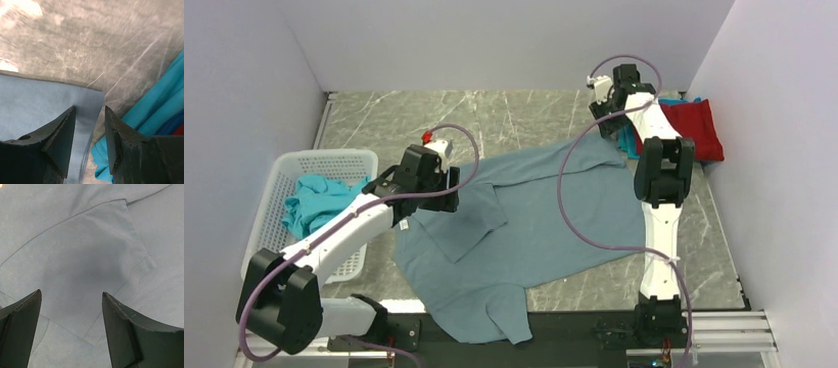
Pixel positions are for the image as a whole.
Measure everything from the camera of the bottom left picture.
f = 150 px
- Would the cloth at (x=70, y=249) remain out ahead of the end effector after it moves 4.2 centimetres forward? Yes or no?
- Yes.
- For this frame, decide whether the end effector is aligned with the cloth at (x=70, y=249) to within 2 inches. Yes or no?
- Yes.
